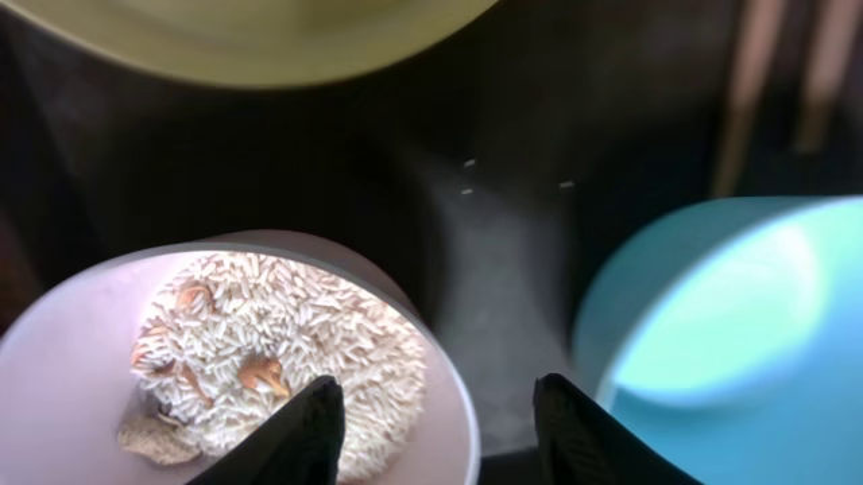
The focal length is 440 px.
claw tip to the rice at 283,311 distance:
2.5 in
vertical fingertip jog to the yellow plate at 229,42 in wrist frame:
Up: 2.7 in
lateral correction for the yellow plate at 229,42:
Left: 2.0 in
